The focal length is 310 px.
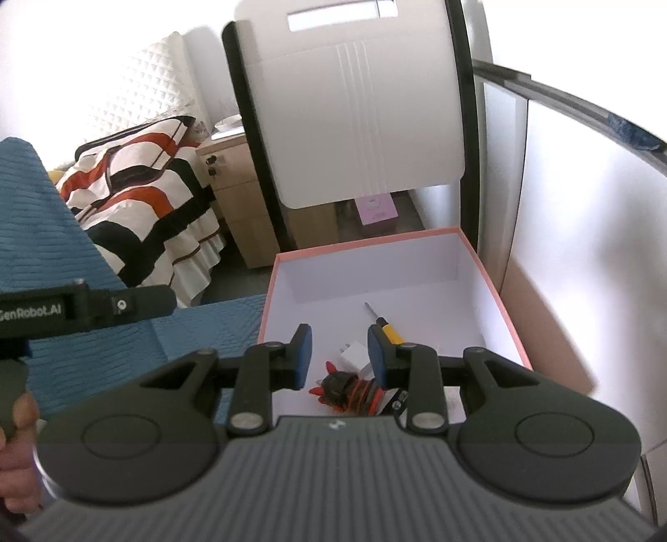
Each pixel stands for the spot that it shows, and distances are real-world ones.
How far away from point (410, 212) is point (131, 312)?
129.3 cm

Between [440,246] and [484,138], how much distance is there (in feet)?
0.607

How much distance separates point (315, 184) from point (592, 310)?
40.0cm

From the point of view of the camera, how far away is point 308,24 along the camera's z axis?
0.318 m

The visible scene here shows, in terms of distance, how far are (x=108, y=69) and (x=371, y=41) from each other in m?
1.368

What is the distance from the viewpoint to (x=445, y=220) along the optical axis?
0.863 m

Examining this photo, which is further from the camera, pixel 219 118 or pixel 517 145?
pixel 219 118

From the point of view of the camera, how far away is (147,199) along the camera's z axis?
767 mm

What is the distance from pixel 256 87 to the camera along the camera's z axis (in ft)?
1.190

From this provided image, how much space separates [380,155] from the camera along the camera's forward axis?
425mm

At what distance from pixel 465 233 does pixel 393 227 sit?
2.584ft

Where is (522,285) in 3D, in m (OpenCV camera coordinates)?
(0.262, 0.035, 0.390)

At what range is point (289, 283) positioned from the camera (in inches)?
20.13

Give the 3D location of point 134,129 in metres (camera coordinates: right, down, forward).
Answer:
(-0.906, -0.577, 1.046)

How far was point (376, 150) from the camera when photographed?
0.421 m

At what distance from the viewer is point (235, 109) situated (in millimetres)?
1186

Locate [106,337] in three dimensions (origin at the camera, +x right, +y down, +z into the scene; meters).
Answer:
(-0.470, 0.153, 0.478)

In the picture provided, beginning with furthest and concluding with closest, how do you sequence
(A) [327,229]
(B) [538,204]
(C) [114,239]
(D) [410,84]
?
(A) [327,229] → (C) [114,239] → (D) [410,84] → (B) [538,204]

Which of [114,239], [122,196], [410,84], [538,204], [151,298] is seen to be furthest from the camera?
[122,196]

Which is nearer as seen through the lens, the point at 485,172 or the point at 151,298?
the point at 151,298

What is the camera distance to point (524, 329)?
0.397 m

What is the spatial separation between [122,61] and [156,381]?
1532 millimetres

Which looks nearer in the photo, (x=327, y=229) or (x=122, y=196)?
(x=122, y=196)
